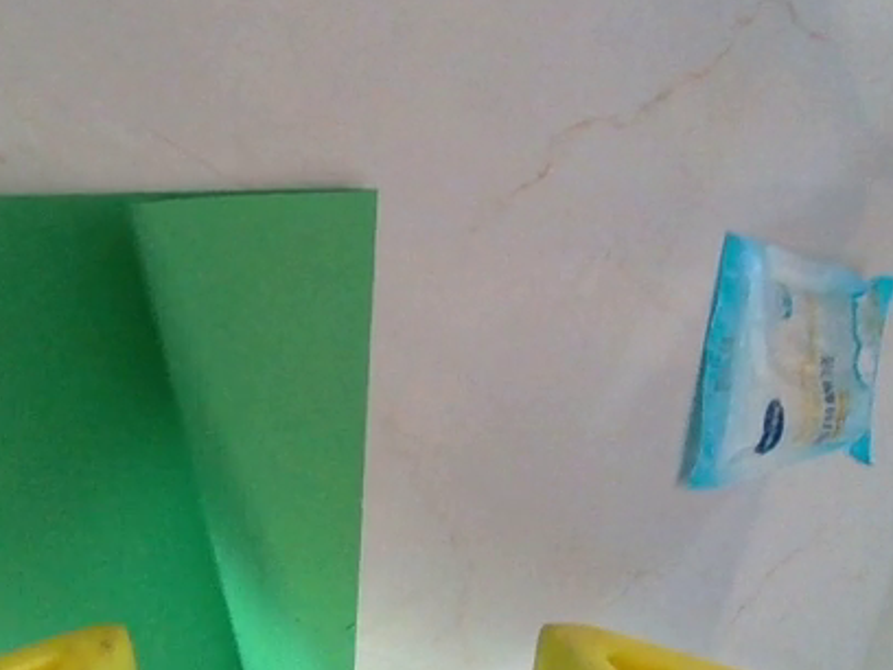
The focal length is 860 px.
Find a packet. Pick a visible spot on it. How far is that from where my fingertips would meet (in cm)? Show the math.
Where the fingertips would meet: pixel (335, 669), depth: about 9.4 cm
Packet: pixel (784, 362), depth: about 33.8 cm
Ahead = object depth - fingertip depth = 33.8 - 9.4 = 24.4 cm
Right of the fingertips: about 18.2 cm
Down from the fingertips: about -3.0 cm
Total distance = sqrt(ahead^2 + right^2 + down^2) = sqrt(24.4^2 + 18.2^2 + (-3.0)^2) = 30.6 cm
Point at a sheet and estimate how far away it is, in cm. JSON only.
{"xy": [101, 439], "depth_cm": 14.8}
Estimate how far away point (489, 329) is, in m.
0.219
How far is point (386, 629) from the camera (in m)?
0.213
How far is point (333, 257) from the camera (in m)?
0.176
